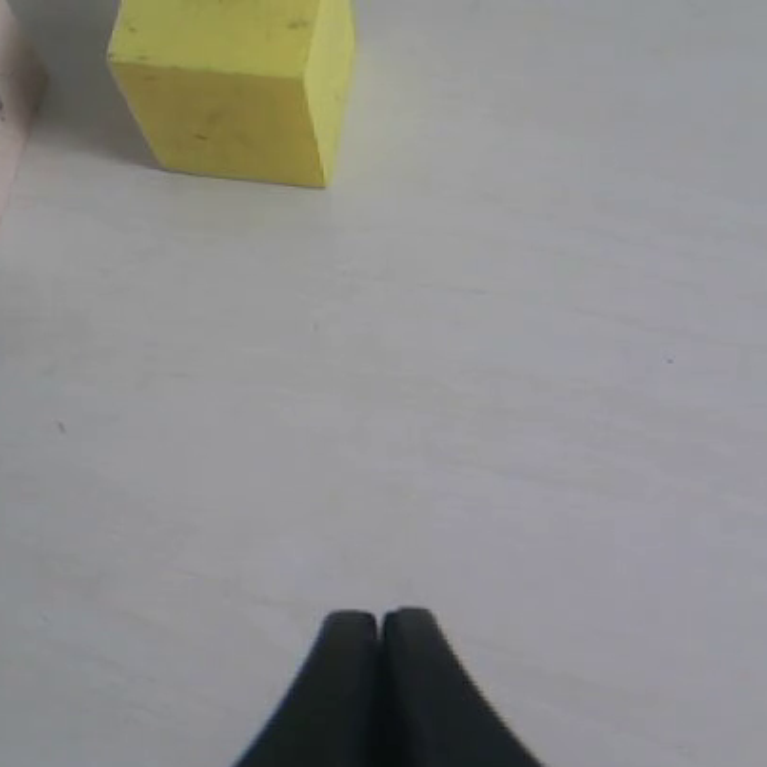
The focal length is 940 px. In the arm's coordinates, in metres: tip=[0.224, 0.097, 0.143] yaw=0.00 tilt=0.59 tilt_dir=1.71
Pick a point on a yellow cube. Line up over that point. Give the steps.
Yellow cube: pixel (233, 84)
Going straight down, the gripper lands at: (411, 660)
Offset right in the picture ≈ -0.052 m
Offset up in the picture ≈ 0.165 m
Picture right, in the arm's axes = (cos(yaw), sin(yaw)) = (cos(0.00), sin(0.00)) = (1.000, 0.000)
Picture up, in the arm's axes = (-sin(yaw), cos(yaw)) = (0.000, 1.000)
Move = offset right · picture right + offset up · picture up = -0.052 · (1.000, 0.000) + 0.165 · (0.000, 1.000) = (-0.052, 0.165) m
Target = tip + move = (0.224, 0.097) + (-0.052, 0.165) = (0.172, 0.262) m
Distance to move = √((-0.052)² + 0.165²) = 0.173 m
Lined up already (within 0.02 m)? 0.173 ≥ 0.02, so no
